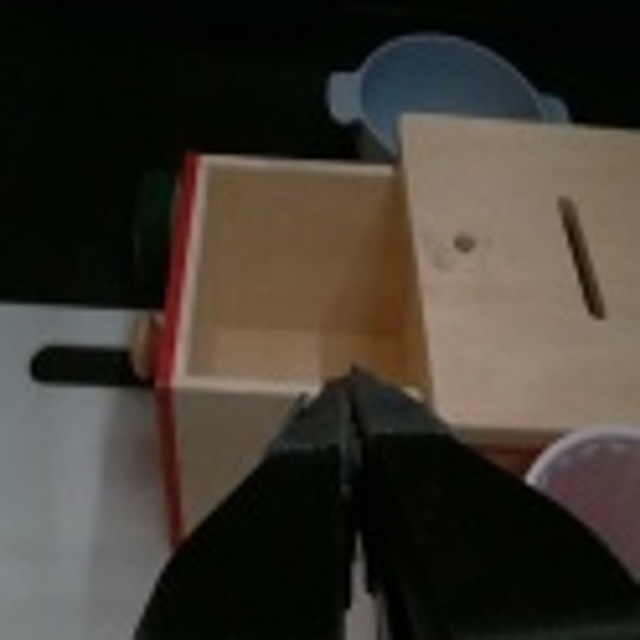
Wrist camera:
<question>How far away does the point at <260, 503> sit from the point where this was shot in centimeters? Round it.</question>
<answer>10 cm</answer>
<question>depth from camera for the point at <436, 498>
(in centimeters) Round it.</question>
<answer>10 cm</answer>
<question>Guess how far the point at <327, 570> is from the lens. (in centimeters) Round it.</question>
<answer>9 cm</answer>
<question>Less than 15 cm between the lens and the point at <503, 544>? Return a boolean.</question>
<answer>True</answer>
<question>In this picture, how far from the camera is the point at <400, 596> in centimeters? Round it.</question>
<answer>12 cm</answer>
